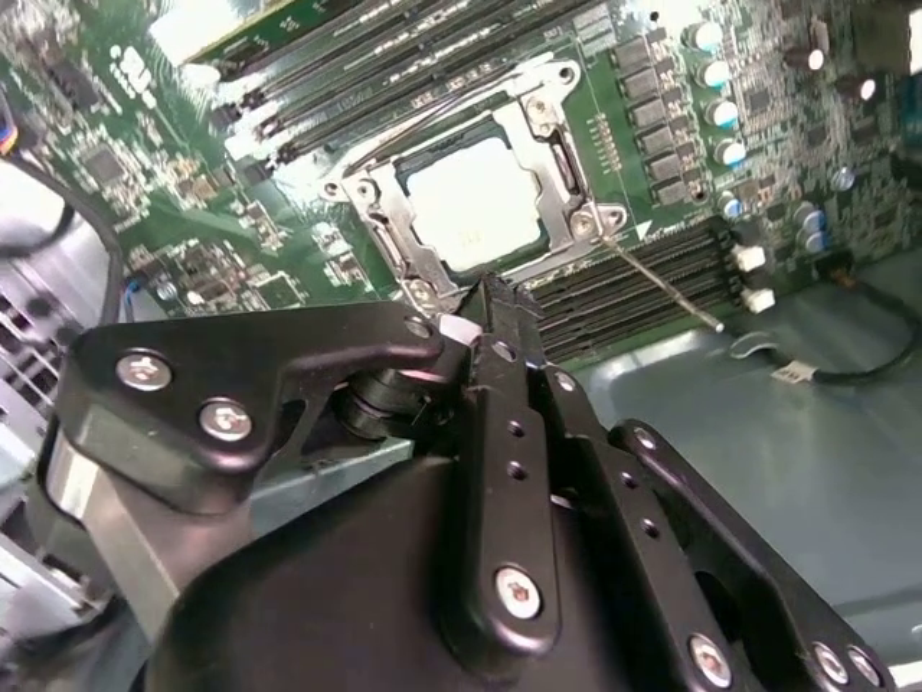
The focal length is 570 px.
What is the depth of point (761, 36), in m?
0.19
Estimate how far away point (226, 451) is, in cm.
6.5
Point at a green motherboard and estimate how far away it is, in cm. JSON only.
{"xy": [254, 140], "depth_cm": 20.6}
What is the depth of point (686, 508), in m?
0.10
